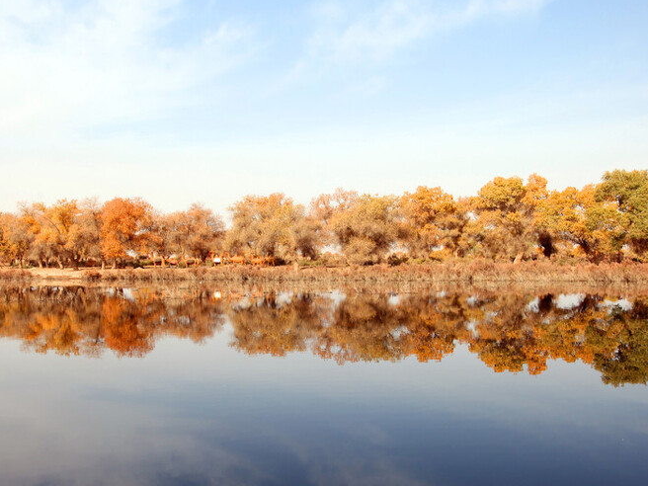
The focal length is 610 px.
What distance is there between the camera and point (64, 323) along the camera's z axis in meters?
26.0

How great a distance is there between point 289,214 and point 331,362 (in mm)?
56150

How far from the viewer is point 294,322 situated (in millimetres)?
25421

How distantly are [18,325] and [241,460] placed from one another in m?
20.7

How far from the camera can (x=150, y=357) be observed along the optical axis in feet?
57.6

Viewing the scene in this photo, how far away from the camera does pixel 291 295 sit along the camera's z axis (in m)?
42.0

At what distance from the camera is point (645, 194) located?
58770 millimetres

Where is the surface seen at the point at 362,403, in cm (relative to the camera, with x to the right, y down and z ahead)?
(75, 316, 1169)

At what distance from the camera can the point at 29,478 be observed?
26.6 feet

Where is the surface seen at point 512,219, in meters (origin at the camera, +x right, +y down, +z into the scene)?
(19.49, -2.30, 62.40)

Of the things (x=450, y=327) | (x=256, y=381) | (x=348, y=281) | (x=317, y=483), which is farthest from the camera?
(x=348, y=281)

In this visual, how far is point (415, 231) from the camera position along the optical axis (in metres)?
66.8

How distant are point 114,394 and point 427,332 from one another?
1184cm

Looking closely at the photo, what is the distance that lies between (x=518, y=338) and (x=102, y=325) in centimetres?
1658

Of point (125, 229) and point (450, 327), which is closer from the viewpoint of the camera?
point (450, 327)

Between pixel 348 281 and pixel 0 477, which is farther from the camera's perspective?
pixel 348 281

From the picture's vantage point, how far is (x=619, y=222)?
5937cm

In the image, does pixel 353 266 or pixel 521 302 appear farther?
pixel 353 266

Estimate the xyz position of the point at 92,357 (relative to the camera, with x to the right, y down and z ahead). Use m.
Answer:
(-6.75, 3.36, 17.69)

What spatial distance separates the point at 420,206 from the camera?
68.0 m

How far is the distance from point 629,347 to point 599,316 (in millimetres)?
8634

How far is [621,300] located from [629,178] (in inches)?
1235

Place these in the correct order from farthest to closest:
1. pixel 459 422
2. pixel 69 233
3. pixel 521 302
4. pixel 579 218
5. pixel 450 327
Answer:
pixel 69 233
pixel 579 218
pixel 521 302
pixel 450 327
pixel 459 422
